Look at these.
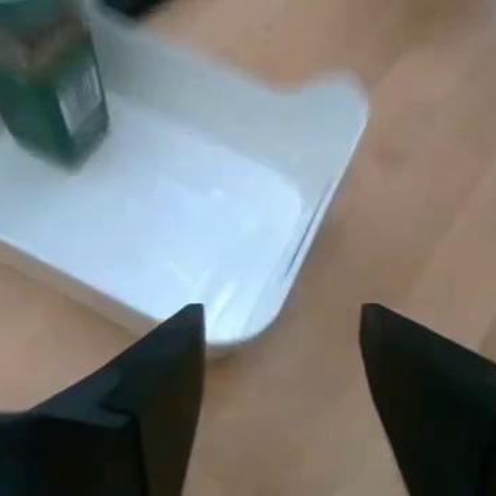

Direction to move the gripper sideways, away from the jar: right.
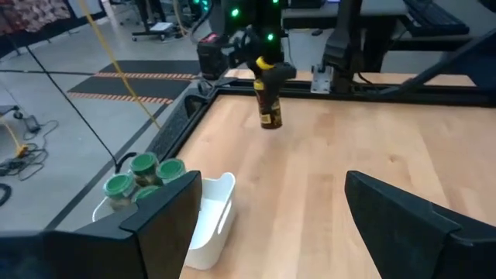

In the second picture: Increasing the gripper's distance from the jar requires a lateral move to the right.
